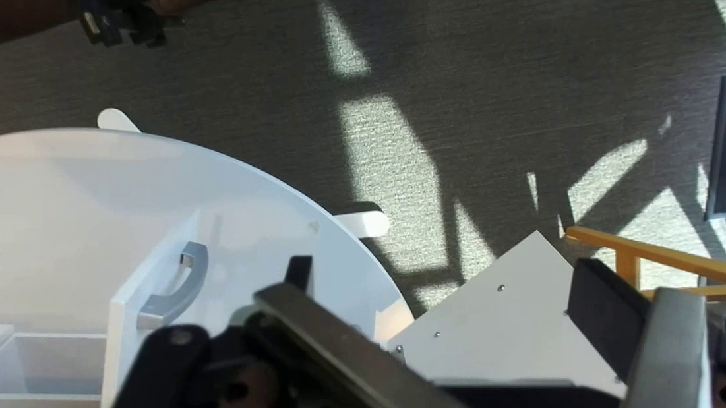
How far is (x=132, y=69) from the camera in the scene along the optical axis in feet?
4.24

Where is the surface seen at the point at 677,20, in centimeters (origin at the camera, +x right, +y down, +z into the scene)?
(82.0, -47.8, 128.2)

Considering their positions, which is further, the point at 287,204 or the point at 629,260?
the point at 629,260

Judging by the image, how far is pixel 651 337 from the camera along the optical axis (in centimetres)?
10.5

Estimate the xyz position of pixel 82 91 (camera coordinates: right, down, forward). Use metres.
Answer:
(-0.765, -0.306, 1.308)

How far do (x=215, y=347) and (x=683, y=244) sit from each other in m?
1.75

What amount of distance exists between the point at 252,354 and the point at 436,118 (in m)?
1.30

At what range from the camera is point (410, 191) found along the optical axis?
4.703 ft

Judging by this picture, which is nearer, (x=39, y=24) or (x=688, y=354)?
(x=688, y=354)

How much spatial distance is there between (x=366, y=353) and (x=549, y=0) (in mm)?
1373

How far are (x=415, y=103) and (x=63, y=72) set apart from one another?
37.53 inches

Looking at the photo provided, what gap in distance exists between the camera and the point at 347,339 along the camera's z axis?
9.6cm

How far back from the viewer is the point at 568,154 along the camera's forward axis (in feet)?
4.61

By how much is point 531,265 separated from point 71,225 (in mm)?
600

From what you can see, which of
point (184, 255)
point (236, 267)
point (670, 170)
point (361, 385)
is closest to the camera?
point (361, 385)

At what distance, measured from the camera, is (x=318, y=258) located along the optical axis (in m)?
0.70

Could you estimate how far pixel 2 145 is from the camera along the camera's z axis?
61.4cm

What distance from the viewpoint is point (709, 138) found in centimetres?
139.7

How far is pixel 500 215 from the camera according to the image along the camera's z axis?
57.74 inches

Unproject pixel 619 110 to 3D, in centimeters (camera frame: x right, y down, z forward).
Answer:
(71.3, -26.1, 136.3)

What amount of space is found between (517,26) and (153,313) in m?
1.21

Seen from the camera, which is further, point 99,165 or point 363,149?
point 363,149

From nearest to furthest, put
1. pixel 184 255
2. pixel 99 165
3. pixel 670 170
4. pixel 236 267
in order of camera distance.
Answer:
pixel 184 255 < pixel 99 165 < pixel 236 267 < pixel 670 170
